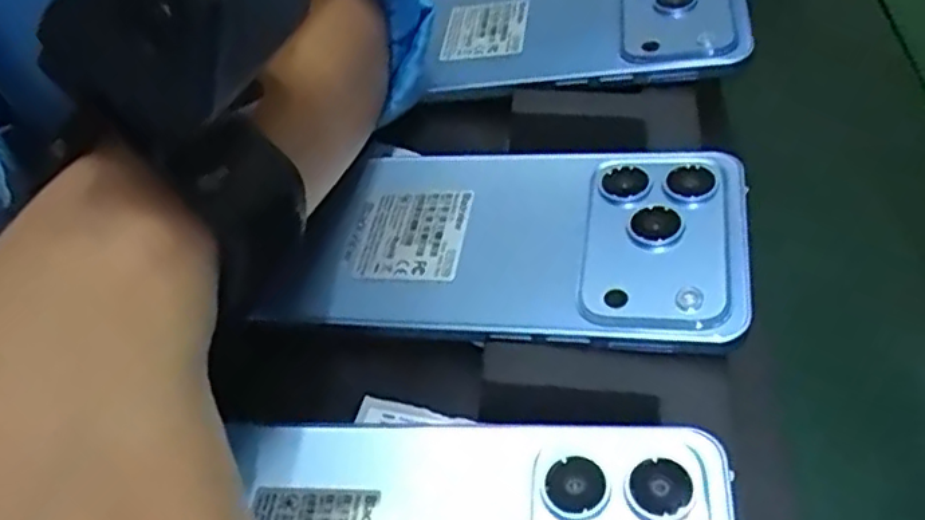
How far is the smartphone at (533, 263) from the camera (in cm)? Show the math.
Edge pixels: (259, 305), (751, 302)
Physical size across the view: about 15.9 cm
Size in the image = sqrt((751 - 259)^2 + (305 - 302)^2) = 492 px
Focal length: about 770 px
Distance = focal length * physical size / size in the image = 770 * 15.9 / 492 = 24.9 cm
